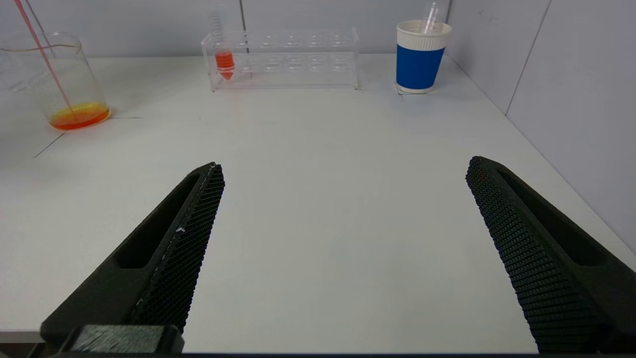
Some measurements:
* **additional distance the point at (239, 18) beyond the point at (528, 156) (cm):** 25.3
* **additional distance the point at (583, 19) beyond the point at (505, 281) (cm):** 6.6
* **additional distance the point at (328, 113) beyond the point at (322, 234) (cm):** 17.3
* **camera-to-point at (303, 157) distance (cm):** 37.3
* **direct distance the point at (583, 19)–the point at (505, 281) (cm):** 26.6
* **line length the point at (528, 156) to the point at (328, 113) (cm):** 25.3
